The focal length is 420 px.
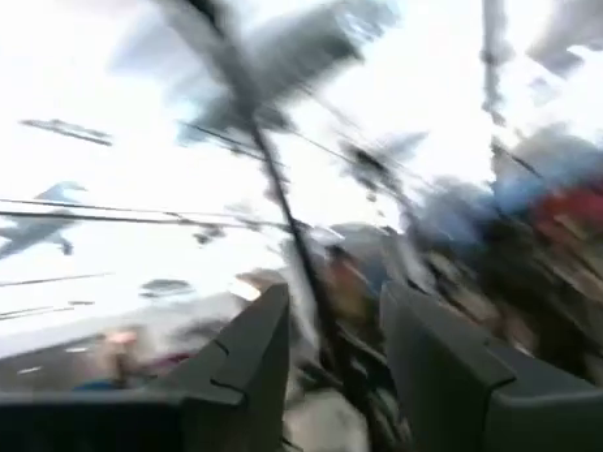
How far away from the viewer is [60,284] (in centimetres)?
341.9

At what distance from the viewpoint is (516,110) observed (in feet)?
10.758

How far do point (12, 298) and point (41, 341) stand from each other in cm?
40.1

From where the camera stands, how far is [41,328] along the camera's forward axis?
131.94 inches

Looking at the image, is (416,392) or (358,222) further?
(358,222)

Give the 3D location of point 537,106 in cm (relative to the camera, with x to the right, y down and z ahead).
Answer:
(184.7, -93.8, 329.4)

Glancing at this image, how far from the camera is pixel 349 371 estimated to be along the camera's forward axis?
841 mm

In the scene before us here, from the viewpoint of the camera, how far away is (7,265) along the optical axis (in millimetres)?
3200

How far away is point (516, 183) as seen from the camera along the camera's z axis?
11.544 feet

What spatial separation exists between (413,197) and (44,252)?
9.637ft

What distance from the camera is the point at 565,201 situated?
3467 millimetres

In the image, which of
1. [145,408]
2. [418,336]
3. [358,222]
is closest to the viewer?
[145,408]

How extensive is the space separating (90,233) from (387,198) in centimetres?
238.3

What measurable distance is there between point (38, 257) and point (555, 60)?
4172 mm

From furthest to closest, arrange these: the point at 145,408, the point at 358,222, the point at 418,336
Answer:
the point at 358,222
the point at 418,336
the point at 145,408

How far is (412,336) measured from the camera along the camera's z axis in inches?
3.37

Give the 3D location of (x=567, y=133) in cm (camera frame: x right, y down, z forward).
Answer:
(221.9, -77.2, 350.7)

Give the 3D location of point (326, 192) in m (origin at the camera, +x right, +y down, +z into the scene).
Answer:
(0.195, -0.266, 3.348)

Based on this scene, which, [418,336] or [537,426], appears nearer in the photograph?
[537,426]

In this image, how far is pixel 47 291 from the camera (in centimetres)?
337.4

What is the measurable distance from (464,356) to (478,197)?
3.711 m

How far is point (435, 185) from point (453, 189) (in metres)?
0.155

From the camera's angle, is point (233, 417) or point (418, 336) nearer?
point (233, 417)
